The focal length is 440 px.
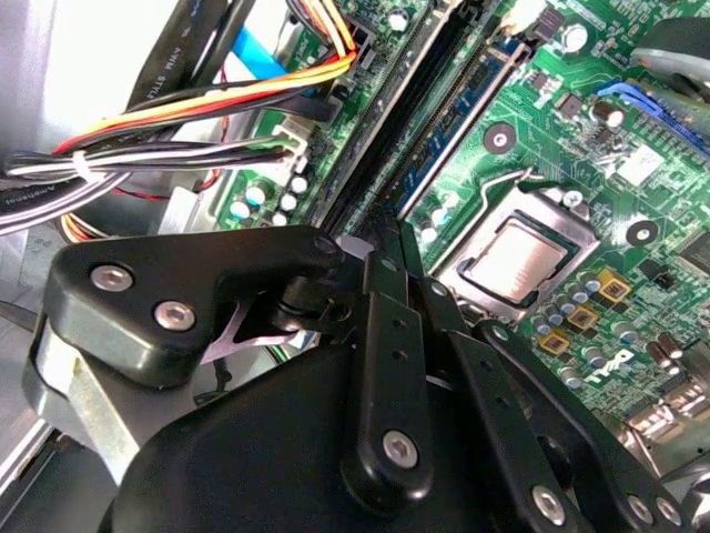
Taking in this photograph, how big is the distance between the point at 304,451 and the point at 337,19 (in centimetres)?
10.4

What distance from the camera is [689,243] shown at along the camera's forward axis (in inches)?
7.08

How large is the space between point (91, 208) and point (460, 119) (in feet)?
0.563

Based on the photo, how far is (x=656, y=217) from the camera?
17.7 cm

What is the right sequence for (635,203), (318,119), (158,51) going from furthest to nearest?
(635,203), (318,119), (158,51)

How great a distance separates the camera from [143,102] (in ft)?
0.375

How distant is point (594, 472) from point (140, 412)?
0.279 feet

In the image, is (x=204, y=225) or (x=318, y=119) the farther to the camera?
(x=204, y=225)

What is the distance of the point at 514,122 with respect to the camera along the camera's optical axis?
0.160 m

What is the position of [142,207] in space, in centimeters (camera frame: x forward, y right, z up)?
(20.4, -9.8, 2.6)

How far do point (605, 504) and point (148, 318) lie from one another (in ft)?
0.287

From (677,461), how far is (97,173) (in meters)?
0.245

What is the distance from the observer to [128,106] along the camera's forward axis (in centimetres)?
11.8

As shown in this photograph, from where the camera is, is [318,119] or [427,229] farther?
[427,229]

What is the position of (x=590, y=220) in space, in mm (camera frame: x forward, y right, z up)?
(178, 97, 17)

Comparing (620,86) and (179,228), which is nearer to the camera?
(620,86)

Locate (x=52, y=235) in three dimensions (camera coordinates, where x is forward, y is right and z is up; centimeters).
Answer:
(16.7, -11.6, 1.0)

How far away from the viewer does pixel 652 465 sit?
222 mm

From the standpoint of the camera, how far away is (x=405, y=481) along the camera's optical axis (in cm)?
5.9

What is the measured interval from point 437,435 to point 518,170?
0.397 ft

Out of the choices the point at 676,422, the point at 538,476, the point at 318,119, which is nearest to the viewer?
the point at 538,476

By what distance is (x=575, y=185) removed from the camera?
17.1 cm

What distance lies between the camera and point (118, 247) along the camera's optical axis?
7.9 cm
